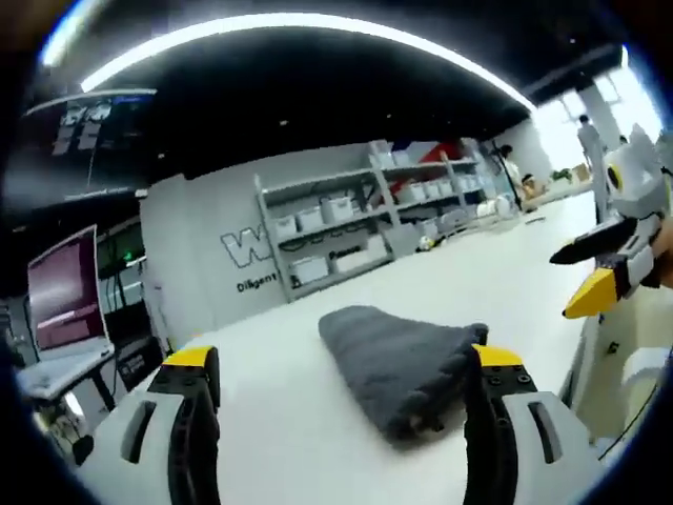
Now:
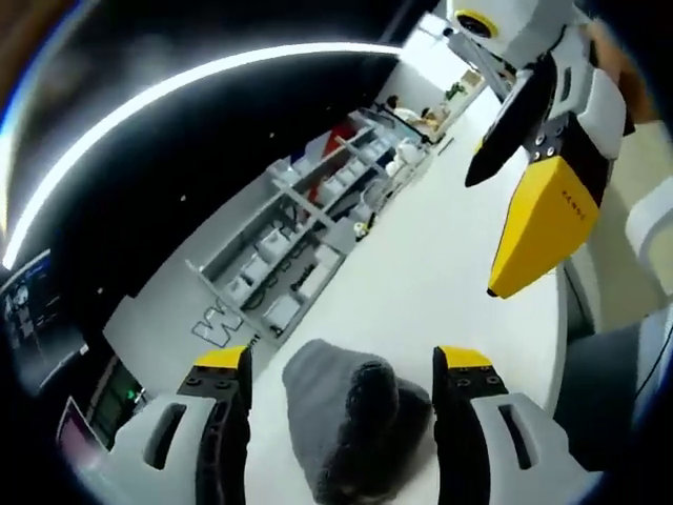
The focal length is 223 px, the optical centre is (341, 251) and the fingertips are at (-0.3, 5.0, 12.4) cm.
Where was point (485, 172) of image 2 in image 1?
[565, 259]
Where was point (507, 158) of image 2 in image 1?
[583, 259]
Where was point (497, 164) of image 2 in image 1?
[575, 259]
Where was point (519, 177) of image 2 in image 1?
[593, 270]
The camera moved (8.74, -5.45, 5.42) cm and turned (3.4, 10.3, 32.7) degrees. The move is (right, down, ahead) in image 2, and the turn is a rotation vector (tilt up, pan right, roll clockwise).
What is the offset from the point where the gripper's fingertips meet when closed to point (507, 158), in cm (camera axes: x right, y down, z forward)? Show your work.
Match in image 1: (583, 259)
Lens distortion: too large to triangulate
Depth ~ 13.2 cm
Right of the camera ~ 13.6 cm
Down from the camera ~ -7.6 cm
Offset = (right, down, depth) - fingertips = (13.6, -7.6, 13.2) - (-0.3, 5.0, 12.4) = (13.9, -12.6, 0.8) cm
Between the fingers? no
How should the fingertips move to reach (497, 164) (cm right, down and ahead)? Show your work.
Match in image 1: (575, 259)
Lens distortion: too large to triangulate
Depth ~ 14.1 cm
Right of the camera ~ 13.0 cm
Down from the camera ~ -7.3 cm
Offset = (right, down, depth) - fingertips = (13.0, -7.3, 14.1) - (-0.3, 5.0, 12.4) = (13.3, -12.3, 1.7) cm
Between the fingers? no
